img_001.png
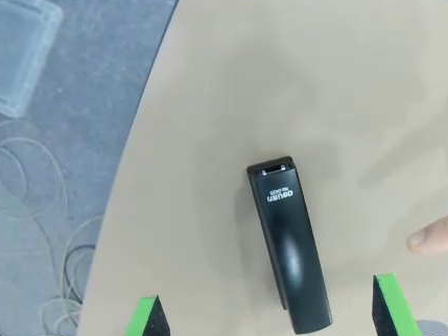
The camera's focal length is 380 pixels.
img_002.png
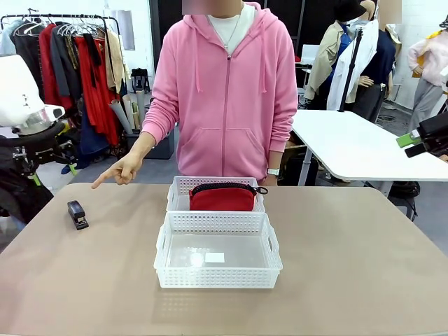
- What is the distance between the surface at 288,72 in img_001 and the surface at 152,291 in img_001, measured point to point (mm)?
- 195 millimeters
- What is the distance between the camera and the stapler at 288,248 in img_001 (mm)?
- Looks like 226 millimeters.
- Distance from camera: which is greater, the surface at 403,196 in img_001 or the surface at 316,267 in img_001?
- The surface at 403,196 in img_001 is further away.
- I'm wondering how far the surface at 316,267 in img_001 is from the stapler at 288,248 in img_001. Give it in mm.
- Approximately 22 millimeters.
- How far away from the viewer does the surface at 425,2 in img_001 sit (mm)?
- Its depth is about 239 millimeters.
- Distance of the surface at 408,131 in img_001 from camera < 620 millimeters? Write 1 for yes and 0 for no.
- 1
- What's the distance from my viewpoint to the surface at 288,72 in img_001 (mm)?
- Approximately 252 millimeters.
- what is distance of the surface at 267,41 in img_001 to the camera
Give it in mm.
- Around 247 millimeters.
